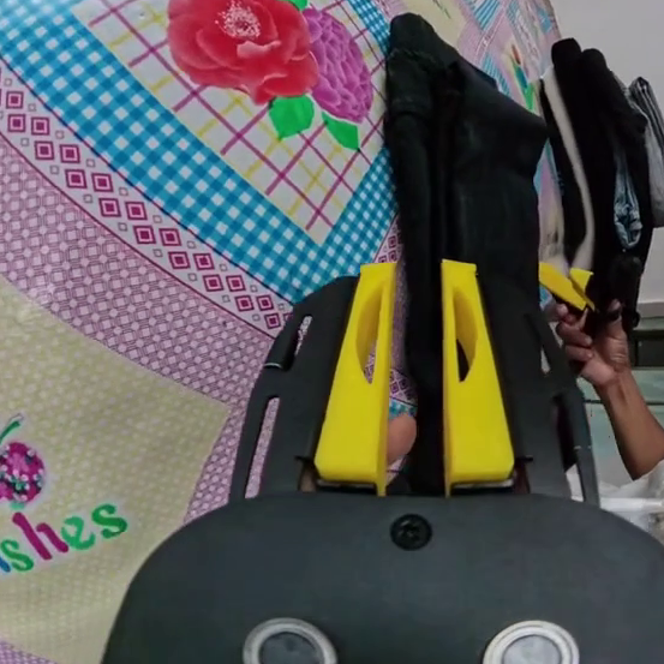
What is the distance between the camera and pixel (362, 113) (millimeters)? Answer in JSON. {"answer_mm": 187}
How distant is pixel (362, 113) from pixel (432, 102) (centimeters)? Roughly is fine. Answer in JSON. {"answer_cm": 6}
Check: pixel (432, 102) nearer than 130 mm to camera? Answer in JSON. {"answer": false}
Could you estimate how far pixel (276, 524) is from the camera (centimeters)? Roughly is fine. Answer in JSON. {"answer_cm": 6}
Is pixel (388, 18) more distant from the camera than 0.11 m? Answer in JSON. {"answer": true}
